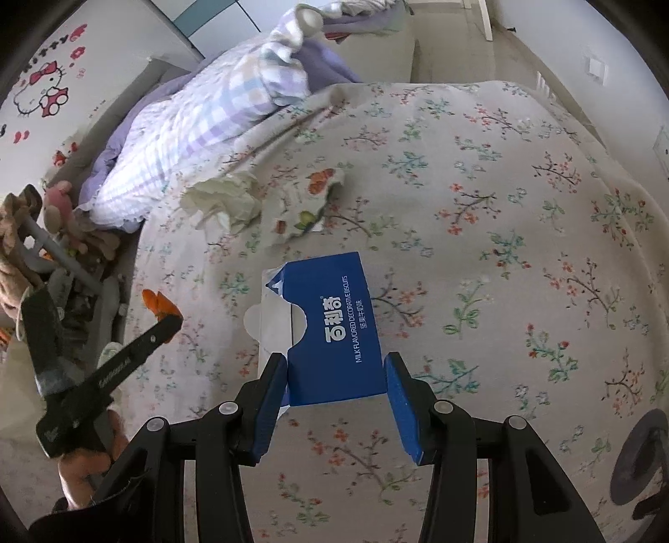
[INFO] the surface at (271, 402) range from camera: 8.4 centimeters
[INFO] the surface at (264, 210) range from camera: 26.2 centimeters
[INFO] the surface at (504, 248) range from camera: 16.5 centimeters
[INFO] the surface at (231, 417) range from camera: 6.8 centimeters
